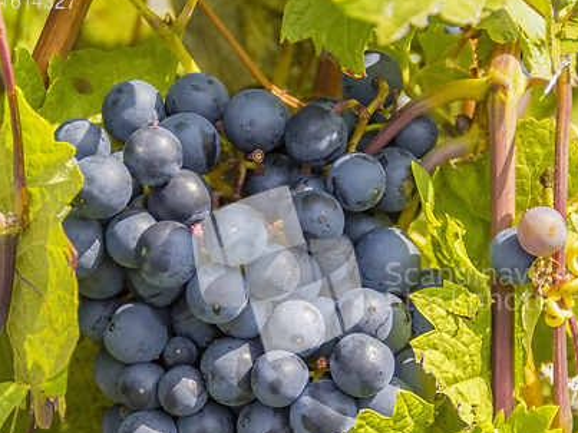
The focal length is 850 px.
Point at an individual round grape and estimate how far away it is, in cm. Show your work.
Pixel: (230, 370)
Edges: (228, 337), (230, 405)
Apparent size = √((230 − 228)² + (405 − 337)²) = 68 px
Real size ≈ 1.4 cm
Distance = focal length × real size / apparent size = 850 × 1.4 / 68 = 17.5 cm
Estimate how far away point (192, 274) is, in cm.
17.8
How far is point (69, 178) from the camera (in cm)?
16.8
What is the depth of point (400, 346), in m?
0.192
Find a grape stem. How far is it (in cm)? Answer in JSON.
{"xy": [560, 257], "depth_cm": 18.3}
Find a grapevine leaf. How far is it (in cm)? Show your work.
Pixel: (456, 346)
Edges: (445, 281), (472, 420)
Apparent size = √((472 − 445)² + (420 − 281)²) = 142 px
Real size ≈ 3.1 cm
Distance = focal length × real size / apparent size = 850 × 3.1 / 142 = 18.6 cm
